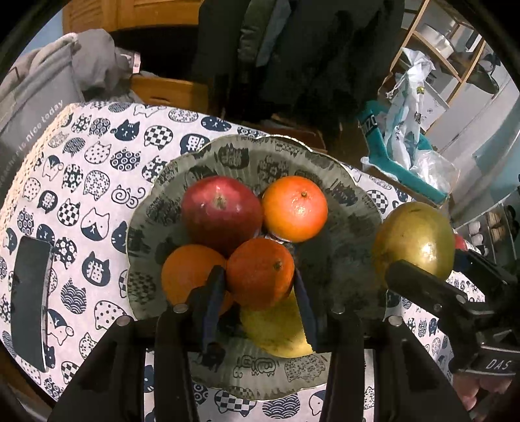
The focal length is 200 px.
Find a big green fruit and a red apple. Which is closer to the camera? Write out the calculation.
Big green fruit: pixel (413, 240), depth ≈ 9.0 cm
Red apple: pixel (221, 211), depth ≈ 15.1 cm
Compare the depths: 9.0 < 15.1
Closer to the camera: big green fruit
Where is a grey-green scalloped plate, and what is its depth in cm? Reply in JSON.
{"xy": [227, 146], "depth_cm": 22.7}
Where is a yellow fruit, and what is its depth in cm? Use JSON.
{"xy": [276, 328], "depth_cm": 12.8}
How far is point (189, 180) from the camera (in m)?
0.211
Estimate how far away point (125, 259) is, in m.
0.171
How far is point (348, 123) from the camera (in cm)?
50.8
